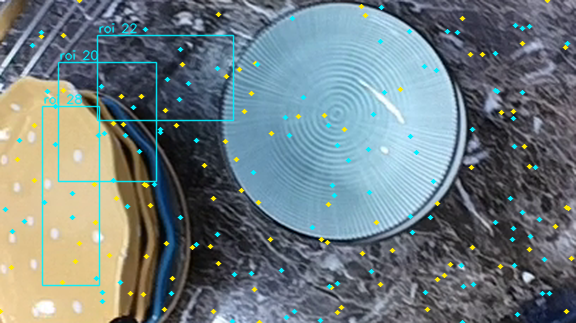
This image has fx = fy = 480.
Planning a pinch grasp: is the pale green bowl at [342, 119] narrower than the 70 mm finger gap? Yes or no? no
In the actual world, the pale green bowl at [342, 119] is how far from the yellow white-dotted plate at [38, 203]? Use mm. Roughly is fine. 200 mm
